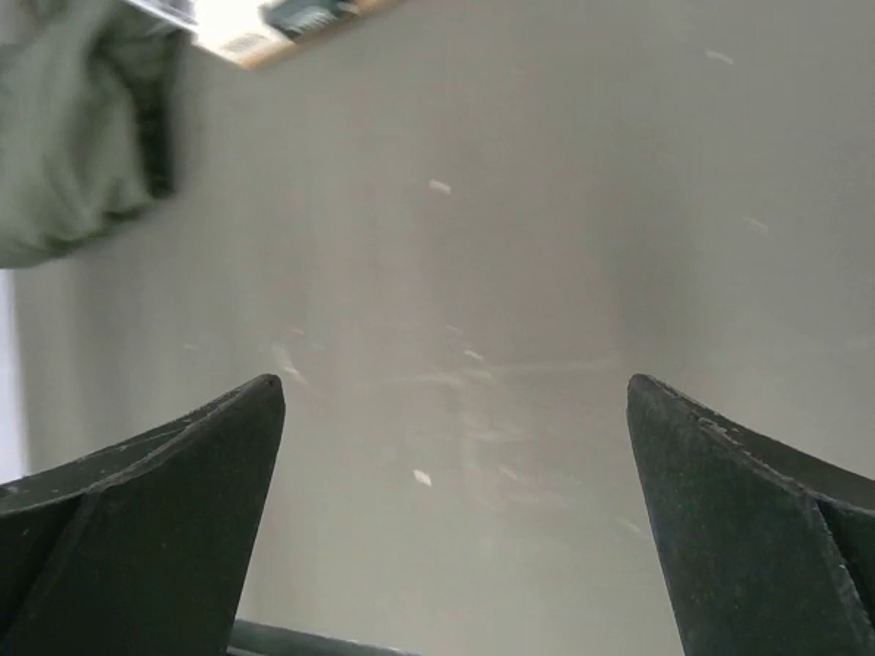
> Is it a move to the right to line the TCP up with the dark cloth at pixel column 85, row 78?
no
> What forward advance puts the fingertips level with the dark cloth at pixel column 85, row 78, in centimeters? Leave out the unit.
31.8
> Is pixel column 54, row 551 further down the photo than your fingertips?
yes
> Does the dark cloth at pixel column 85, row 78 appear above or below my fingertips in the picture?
above
